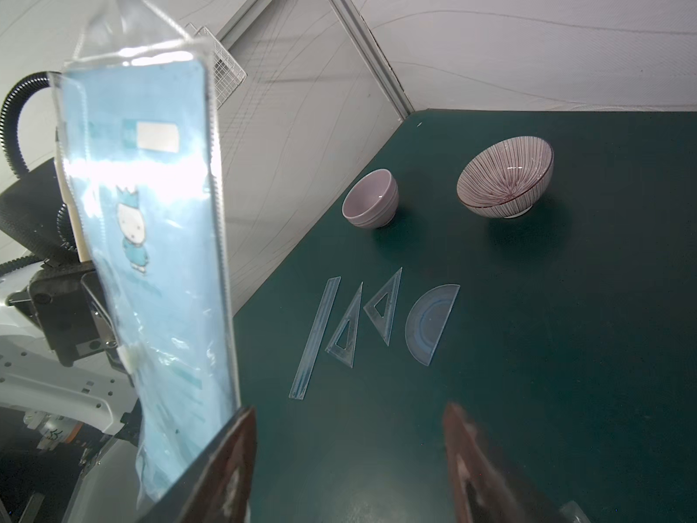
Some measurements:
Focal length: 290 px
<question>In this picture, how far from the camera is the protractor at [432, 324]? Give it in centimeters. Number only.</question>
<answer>38.0</answer>
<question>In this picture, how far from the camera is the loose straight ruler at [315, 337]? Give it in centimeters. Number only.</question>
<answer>50.9</answer>
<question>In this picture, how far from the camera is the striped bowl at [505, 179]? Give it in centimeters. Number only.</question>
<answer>40.6</answer>
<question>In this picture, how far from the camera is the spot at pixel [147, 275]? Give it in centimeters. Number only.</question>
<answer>11.7</answer>
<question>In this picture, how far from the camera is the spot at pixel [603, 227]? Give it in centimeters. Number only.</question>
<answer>31.8</answer>
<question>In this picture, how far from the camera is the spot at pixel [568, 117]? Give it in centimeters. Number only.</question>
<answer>43.6</answer>
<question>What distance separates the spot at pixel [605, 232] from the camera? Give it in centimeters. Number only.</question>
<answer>31.3</answer>
